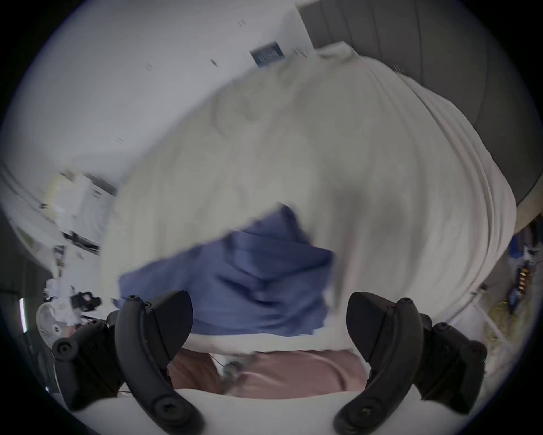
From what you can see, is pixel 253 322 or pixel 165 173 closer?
pixel 253 322

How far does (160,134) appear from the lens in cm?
91.3

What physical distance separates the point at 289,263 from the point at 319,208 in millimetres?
90

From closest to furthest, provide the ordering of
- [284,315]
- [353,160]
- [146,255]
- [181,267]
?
1. [284,315]
2. [353,160]
3. [181,267]
4. [146,255]

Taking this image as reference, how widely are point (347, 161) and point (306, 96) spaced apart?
0.762 ft

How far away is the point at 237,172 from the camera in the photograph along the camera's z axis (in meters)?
0.334

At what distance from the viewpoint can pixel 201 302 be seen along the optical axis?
10.25 inches

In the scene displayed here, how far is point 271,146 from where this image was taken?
0.313m

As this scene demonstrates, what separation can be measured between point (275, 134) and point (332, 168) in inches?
6.24

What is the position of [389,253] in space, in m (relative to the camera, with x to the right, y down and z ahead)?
(0.146, 0.044, 0.161)

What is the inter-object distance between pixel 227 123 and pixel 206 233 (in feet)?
1.209

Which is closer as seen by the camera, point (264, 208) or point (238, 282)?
point (238, 282)

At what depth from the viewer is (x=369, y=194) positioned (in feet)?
0.640

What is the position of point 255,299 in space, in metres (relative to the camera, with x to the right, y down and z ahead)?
(-0.024, 0.121, 0.216)

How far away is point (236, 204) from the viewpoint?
0.306 metres

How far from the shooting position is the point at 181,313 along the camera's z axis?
0.072 m

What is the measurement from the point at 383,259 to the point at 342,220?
0.076 m

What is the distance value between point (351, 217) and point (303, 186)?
0.091 meters

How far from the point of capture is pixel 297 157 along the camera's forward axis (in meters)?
0.275

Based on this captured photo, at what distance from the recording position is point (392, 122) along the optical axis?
0.197 meters

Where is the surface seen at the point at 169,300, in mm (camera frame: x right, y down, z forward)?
(-52, 43, 65)

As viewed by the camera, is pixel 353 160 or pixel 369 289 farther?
pixel 353 160

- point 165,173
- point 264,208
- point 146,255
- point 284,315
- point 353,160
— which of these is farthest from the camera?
point 165,173
